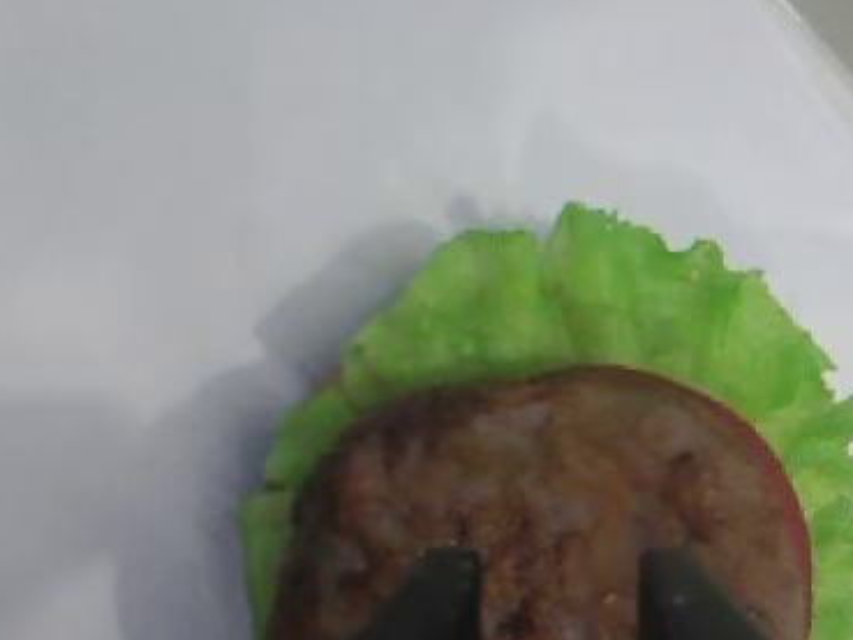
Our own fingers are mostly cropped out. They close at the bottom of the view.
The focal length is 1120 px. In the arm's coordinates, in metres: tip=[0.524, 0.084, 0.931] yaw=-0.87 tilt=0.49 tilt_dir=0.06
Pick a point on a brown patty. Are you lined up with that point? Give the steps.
Brown patty: at (553, 578)
Spot straight below the gripper: (418, 544)
Offset right in the image ≈ 0.011 m
Offset up in the image ≈ 0.000 m
Image right, in the arm's axes = (cos(yaw), sin(yaw)) = (cos(-0.87), sin(-0.87)) = (0.645, -0.764)
Image up, in the arm's axes = (-sin(yaw), cos(yaw)) = (0.764, 0.645)
Move = offset right × image right + offset up × image up = 0.011 × (0.645, -0.764) + 0.000 × (0.764, 0.645) = (0.007, -0.008) m
Goal = tip + move = (0.524, 0.084) + (0.007, -0.008) = (0.531, 0.076) m
Length of the move = √(0.007² + (-0.008)²) = 0.011 m
Lined up (within 0.02 m)? 0.011 < 0.02, so yes
